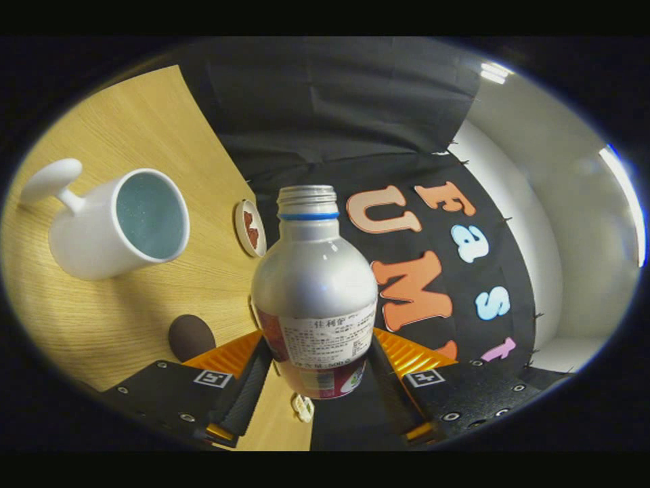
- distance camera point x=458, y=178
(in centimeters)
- 104.4 centimeters.
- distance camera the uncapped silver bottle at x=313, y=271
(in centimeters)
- 9.3 centimeters.
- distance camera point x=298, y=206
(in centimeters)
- 9.7 centimeters.
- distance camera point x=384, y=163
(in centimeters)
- 106.1 centimeters.
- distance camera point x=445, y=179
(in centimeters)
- 104.8 centimeters.
